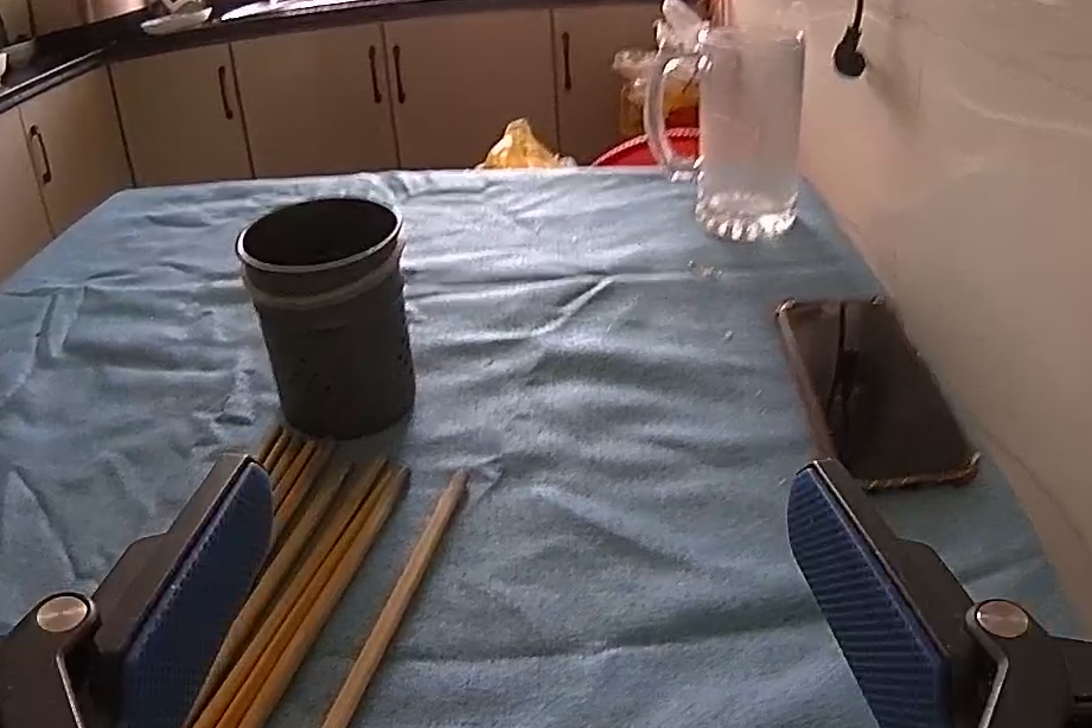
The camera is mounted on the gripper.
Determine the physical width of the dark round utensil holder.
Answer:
7.0 cm
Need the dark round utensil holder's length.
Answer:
12.5 cm
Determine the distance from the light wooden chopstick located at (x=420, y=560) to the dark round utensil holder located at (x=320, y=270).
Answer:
13.0 cm
